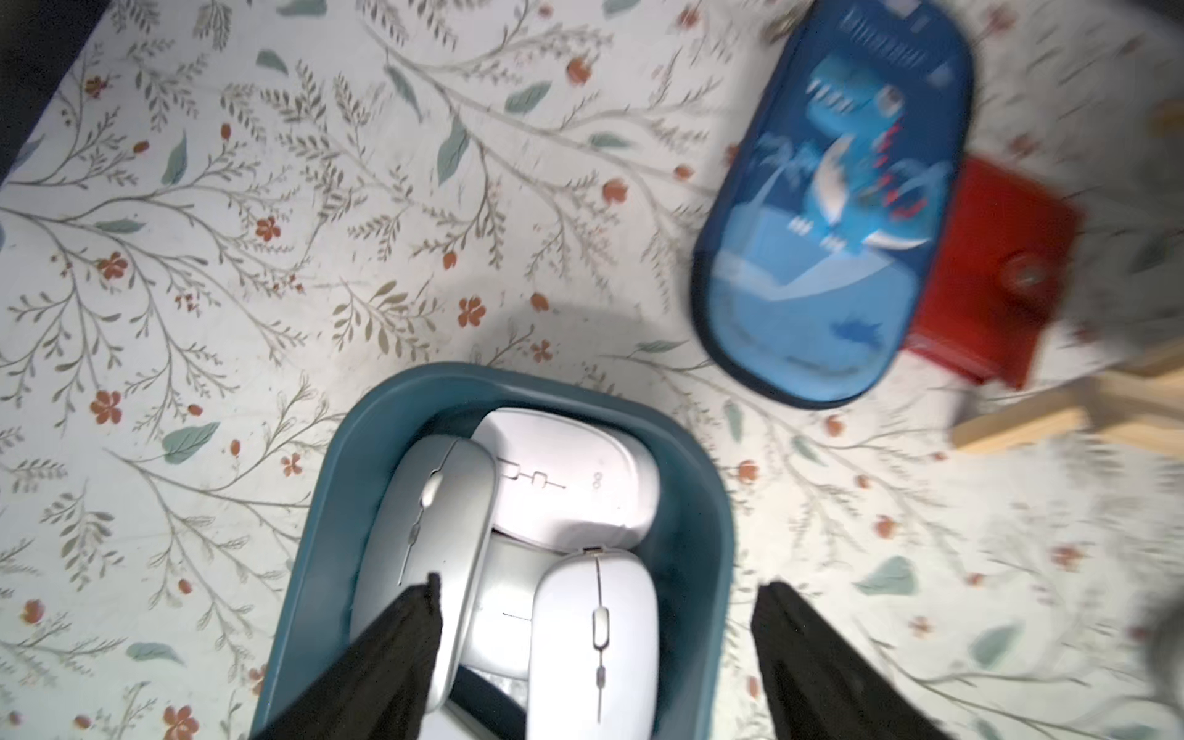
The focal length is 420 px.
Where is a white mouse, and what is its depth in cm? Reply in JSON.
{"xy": [594, 620], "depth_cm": 17.0}
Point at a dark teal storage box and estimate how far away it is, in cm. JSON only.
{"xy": [433, 399], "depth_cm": 18.8}
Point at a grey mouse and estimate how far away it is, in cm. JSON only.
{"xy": [429, 533], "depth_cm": 17.7}
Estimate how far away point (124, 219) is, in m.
0.241
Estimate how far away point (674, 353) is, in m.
0.231
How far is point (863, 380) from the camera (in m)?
0.192
